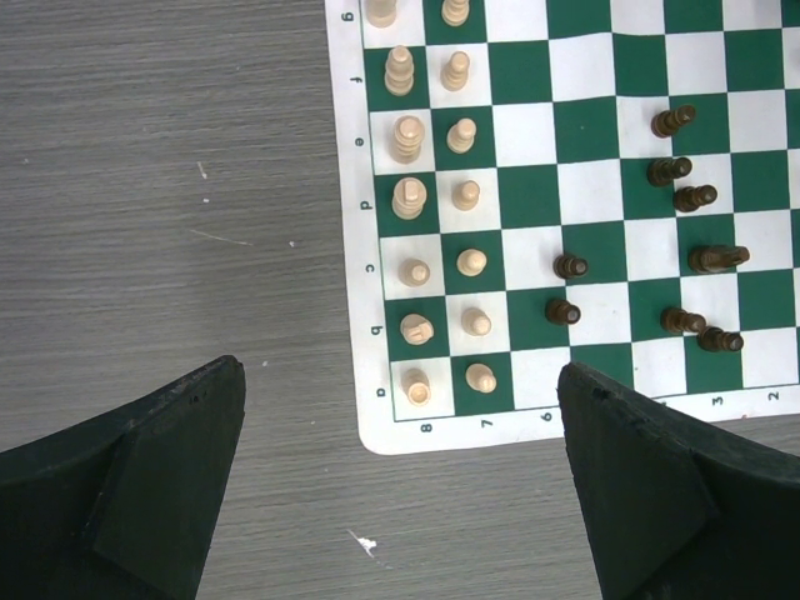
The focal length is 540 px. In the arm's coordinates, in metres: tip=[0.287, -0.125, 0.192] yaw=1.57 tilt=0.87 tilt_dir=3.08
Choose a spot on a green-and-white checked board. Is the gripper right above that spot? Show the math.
Green-and-white checked board: at (583, 63)
Where the gripper would land: (383, 332)
Gap right in the picture ≈ 0.120 m
Gap up in the picture ≈ 0.162 m
Picture right, in the arm's axes = (cos(yaw), sin(yaw)) = (cos(1.57), sin(1.57)) = (0.001, 1.000)
Picture up, in the arm's axes = (-sin(yaw), cos(yaw)) = (-1.000, 0.001)
Move = gap right * picture right + gap up * picture up = 0.120 * (0.001, 1.000) + 0.162 * (-1.000, 0.001) = (-0.162, 0.120) m
Target = tip + move = (0.287, -0.125) + (-0.162, 0.120) = (0.125, -0.005) m
Distance to move = sqrt((-0.162)^2 + 0.120^2) = 0.202 m
Lined up (within 0.02 m)? 0.202 >= 0.02, so no
